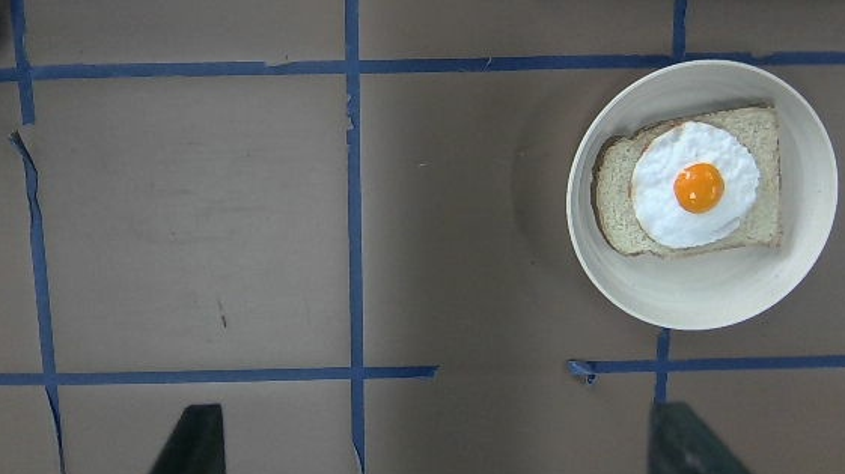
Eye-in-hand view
<question>Which image direction, left or right, takes a centred tool away from the plate @ (714,289)?</question>
<answer>left</answer>
<question>Sweeping sideways from the photo's centre, which direction gets you to the edge without ever passing the plate @ (714,289), right or left?</question>
<answer>left</answer>
